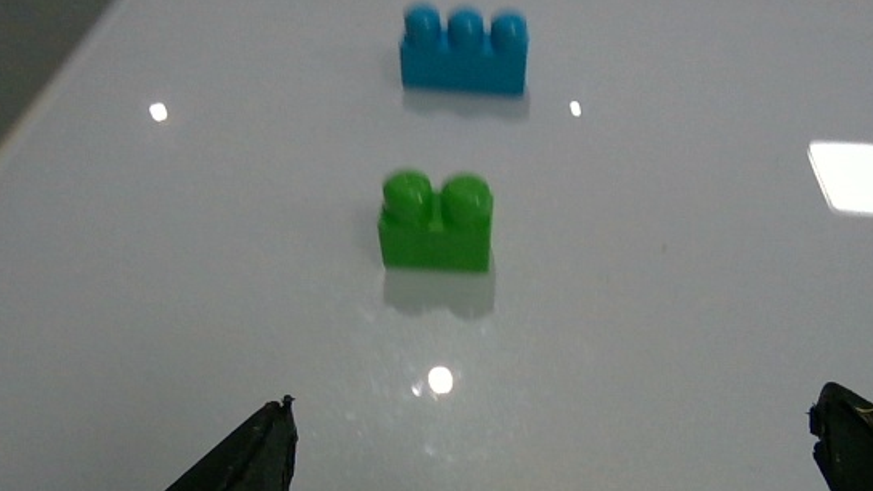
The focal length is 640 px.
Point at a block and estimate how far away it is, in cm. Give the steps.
Position in the image: (456, 58)
Endpoints: (402, 45), (525, 54)
Size in the image = sqrt((525 - 402)^2 + (54 - 45)^2) = 123 px
Physical size: about 9.3 cm
Depth = focal length * physical size / size in the image = 640 * 9.3 / 123 = 48.4 cm
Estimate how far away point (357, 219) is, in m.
0.42
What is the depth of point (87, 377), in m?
0.34
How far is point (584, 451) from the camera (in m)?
0.32
